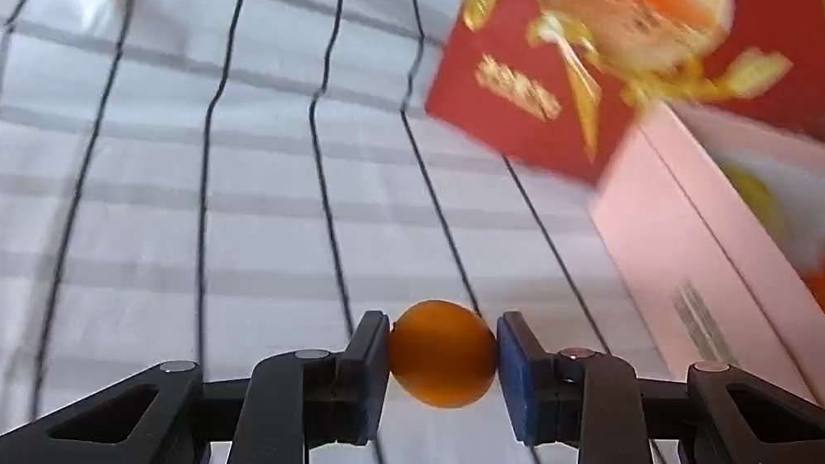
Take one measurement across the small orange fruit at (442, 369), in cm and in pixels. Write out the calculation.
Actual span: about 2.5 cm
Edges: (442, 300), (442, 409)
Apparent span = 409 - 300 = 109 px
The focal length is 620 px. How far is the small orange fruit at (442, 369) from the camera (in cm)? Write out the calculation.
Distance = focal length * actual span / apparent span = 620 * 2.5 / 109 = 14.2 cm
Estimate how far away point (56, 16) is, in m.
0.20
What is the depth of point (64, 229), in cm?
17.9
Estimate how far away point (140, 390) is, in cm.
8.0
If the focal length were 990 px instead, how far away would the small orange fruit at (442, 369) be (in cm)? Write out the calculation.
Distance = focal length * actual span / apparent span = 990 * 2.5 / 109 = 22.7 cm
